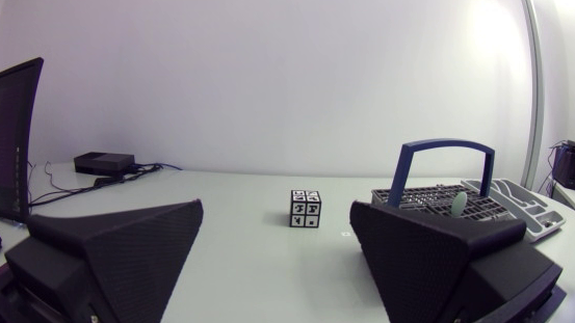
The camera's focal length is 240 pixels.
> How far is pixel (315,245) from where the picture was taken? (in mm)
about 410 millimetres
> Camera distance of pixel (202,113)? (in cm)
about 75.7 centimetres
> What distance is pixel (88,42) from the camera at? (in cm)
about 64.4 centimetres
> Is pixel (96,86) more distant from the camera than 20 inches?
yes
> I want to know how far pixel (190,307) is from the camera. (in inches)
about 9.5 inches
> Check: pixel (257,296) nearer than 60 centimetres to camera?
yes
